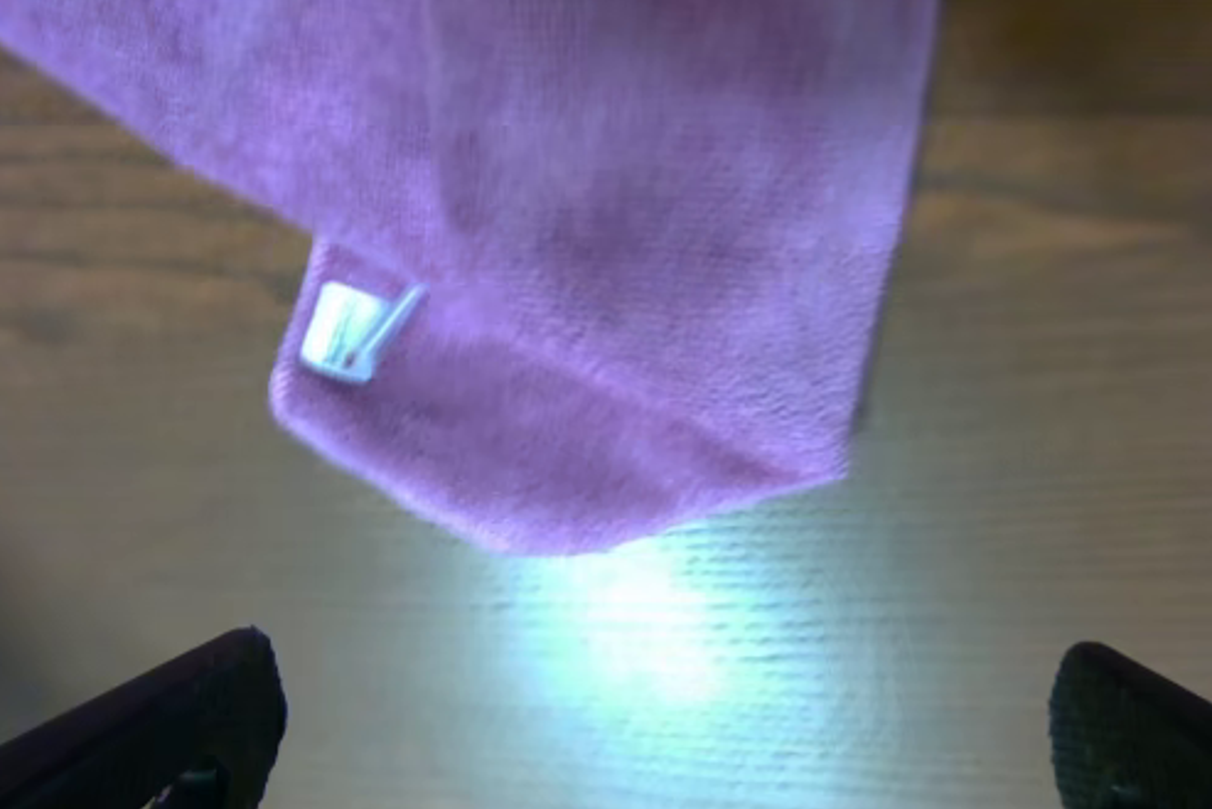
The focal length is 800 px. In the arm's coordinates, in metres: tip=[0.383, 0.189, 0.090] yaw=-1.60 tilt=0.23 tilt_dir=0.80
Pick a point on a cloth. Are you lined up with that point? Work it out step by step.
Cloth: pixel (613, 261)
Spot straight below the gripper: (726, 467)
Gap right in the picture ≈ -0.020 m
Gap up in the picture ≈ 0.045 m
Picture right, in the arm's axes = (cos(yaw), sin(yaw)) = (cos(-1.60), sin(-1.60)) = (-0.029, -1.000)
Picture up, in the arm's axes = (-sin(yaw), cos(yaw)) = (1.000, -0.029)
Move = gap right × picture right + gap up × picture up = -0.020 × (-0.029, -1.000) + 0.045 × (1.000, -0.029) = (0.046, 0.019) m
Goal = tip + move = (0.383, 0.189) + (0.046, 0.019) = (0.429, 0.208) m
Distance to move = √(0.046² + 0.019²) = 0.050 m
Lined up (within 0.02 m)? 0.050 ≥ 0.02, so no
